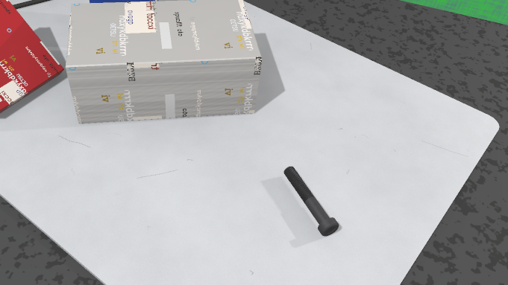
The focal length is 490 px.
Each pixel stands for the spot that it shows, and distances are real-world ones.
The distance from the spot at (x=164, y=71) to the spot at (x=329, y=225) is 15.0cm.
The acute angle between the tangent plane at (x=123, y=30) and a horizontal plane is 0°.
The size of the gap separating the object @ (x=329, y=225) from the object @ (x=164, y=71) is 6.4cm.
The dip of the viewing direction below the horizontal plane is 45°.
